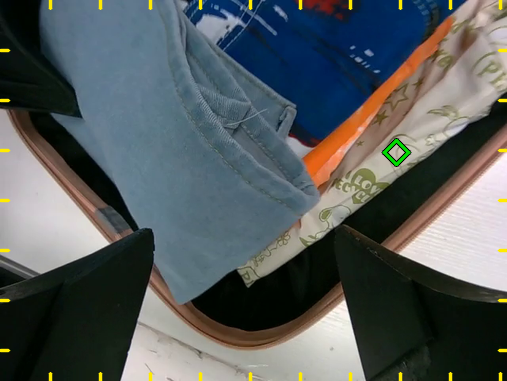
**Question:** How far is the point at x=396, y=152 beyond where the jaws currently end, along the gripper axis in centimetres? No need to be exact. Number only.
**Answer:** 9

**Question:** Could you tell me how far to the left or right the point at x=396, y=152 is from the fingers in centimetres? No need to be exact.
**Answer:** right: 11

